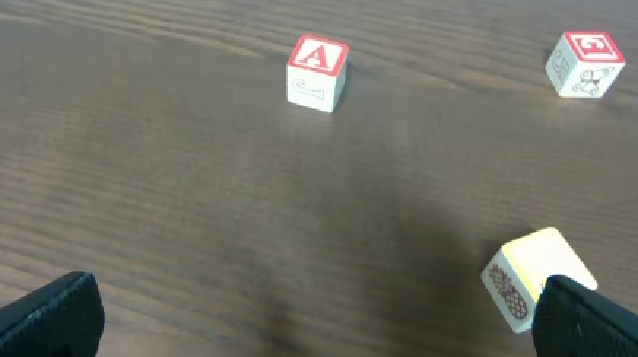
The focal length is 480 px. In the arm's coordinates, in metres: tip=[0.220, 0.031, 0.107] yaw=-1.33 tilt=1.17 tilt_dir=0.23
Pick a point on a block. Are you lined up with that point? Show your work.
Block: at (536, 257)
Spot straight below the gripper: below the picture
Error right in the picture ≈ 0.099 m
Error up in the picture ≈ 0.054 m
Picture right, in the arm's axes = (cos(yaw), sin(yaw)) = (cos(-1.33), sin(-1.33)) = (0.238, -0.971)
Picture up, in the arm's axes = (-sin(yaw), cos(yaw)) = (0.971, 0.238)
Move = error right × picture right + error up × picture up = 0.099 × (0.238, -0.971) + 0.054 × (0.971, 0.238) = (0.076, -0.083) m
Target = tip + move = (0.220, 0.031) + (0.076, -0.083) = (0.296, -0.052) m
Length of the move = √(0.076² + (-0.083)²) = 0.113 m
Lined up (within 0.02 m)? 0.113 ≥ 0.02, so no
